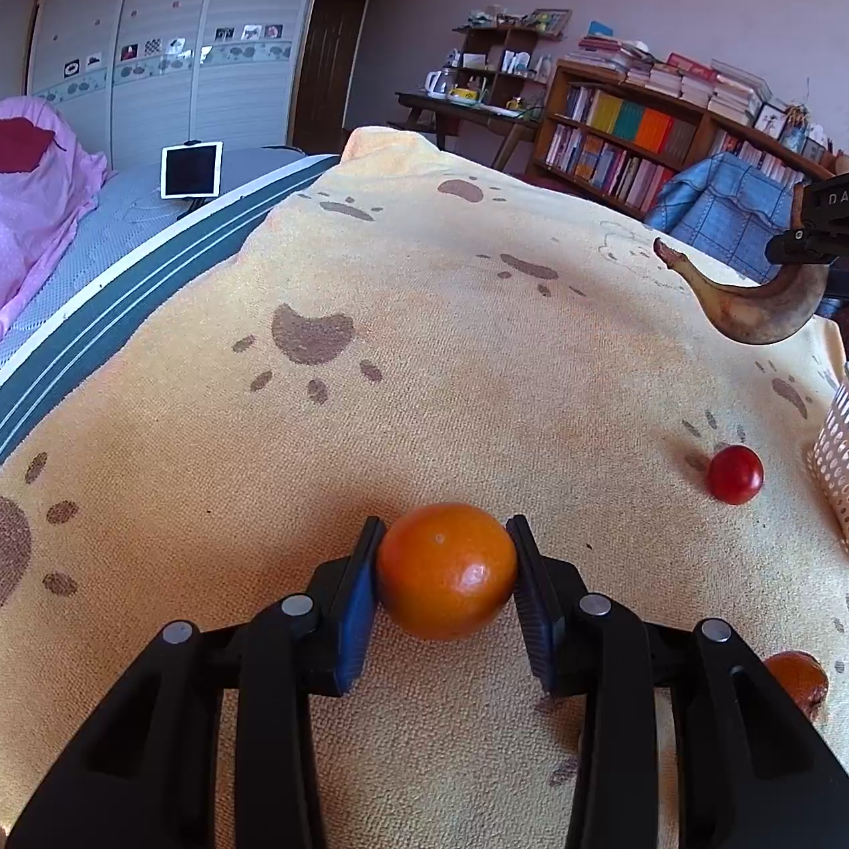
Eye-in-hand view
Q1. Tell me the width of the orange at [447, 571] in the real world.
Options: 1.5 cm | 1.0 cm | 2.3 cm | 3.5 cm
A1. 3.5 cm

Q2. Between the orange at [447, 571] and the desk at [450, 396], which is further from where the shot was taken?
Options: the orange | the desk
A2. the desk

